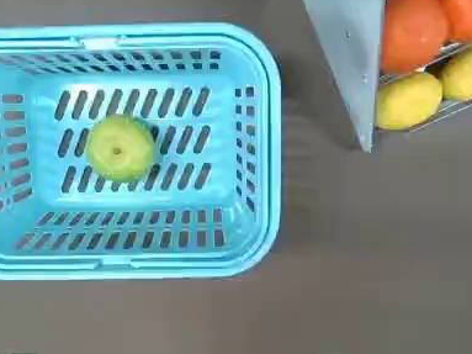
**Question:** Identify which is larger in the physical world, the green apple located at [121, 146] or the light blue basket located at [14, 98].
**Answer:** light blue basket

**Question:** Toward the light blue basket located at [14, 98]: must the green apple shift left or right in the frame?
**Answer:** left

